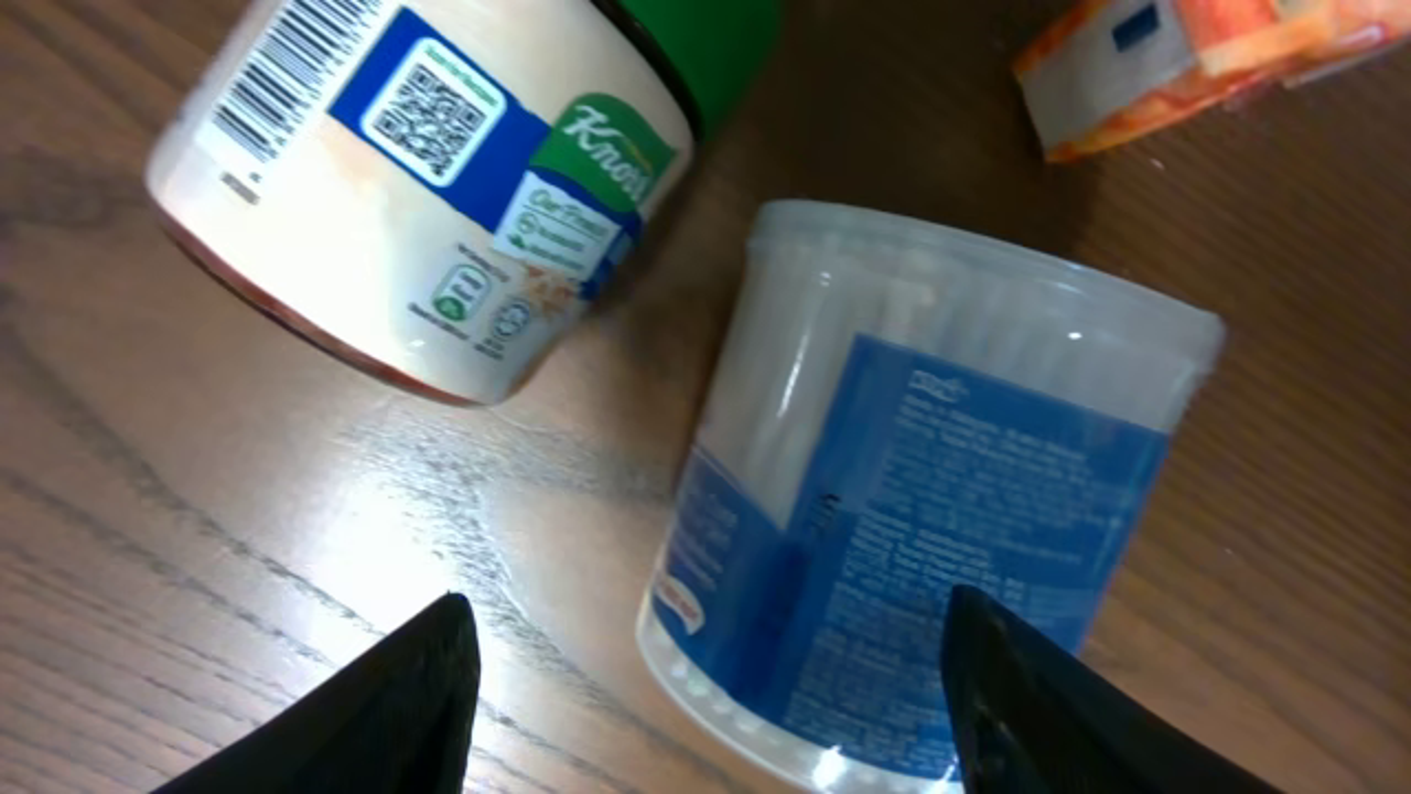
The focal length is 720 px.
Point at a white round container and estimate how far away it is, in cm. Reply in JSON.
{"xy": [1054, 360], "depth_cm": 9.5}
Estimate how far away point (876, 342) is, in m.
0.099
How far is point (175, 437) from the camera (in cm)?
15.5
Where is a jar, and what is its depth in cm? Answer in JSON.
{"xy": [424, 153], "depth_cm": 9.2}
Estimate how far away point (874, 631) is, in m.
0.100
